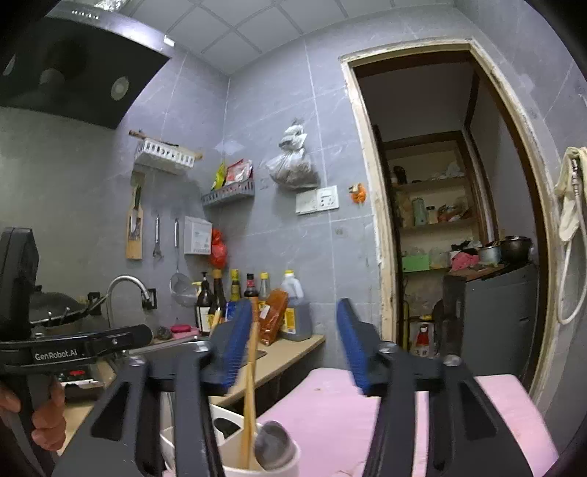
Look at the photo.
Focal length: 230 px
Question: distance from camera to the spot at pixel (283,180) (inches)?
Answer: 32.6 in

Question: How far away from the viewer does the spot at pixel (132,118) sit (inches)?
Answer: 26.7 in

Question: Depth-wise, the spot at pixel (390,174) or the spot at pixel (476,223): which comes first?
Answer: The spot at pixel (476,223)

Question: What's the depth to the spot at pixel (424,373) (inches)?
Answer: 2.7 in

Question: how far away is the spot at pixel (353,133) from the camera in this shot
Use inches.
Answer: 30.8 in

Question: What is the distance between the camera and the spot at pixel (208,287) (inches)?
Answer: 34.3 in

